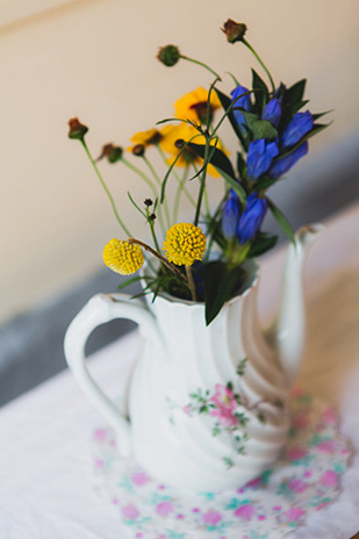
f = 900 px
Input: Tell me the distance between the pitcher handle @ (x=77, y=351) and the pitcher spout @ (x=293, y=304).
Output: 169 millimetres
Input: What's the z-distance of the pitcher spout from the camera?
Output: 674 millimetres
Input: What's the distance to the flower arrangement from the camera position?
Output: 605 millimetres
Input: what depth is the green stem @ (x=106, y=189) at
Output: 601 millimetres
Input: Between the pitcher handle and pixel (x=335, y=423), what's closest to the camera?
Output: the pitcher handle
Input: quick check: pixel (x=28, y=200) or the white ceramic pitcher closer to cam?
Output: the white ceramic pitcher
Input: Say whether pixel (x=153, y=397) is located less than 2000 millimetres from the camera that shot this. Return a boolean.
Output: true
